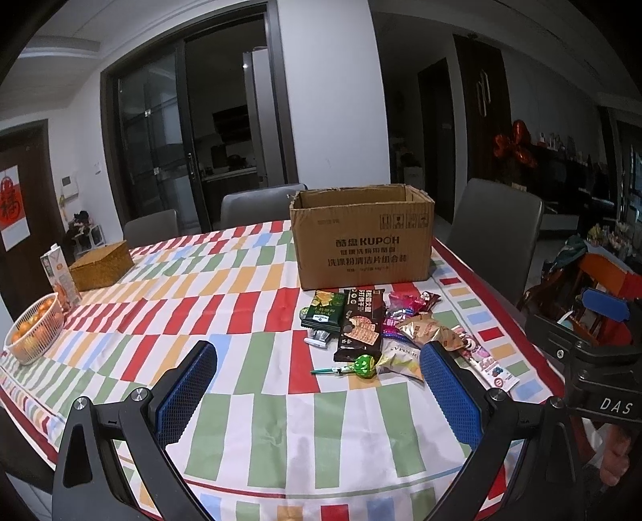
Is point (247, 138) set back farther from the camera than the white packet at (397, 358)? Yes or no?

yes

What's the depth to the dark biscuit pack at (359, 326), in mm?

Around 312 mm.

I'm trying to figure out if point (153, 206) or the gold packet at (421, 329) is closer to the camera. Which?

It looks like the gold packet at (421, 329) is nearer.

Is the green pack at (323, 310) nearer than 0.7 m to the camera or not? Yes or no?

yes

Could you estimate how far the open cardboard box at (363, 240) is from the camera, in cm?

I'd estimate 38.2 cm.

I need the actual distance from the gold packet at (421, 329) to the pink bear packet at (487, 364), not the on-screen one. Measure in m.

Around 0.099 m, point to point.

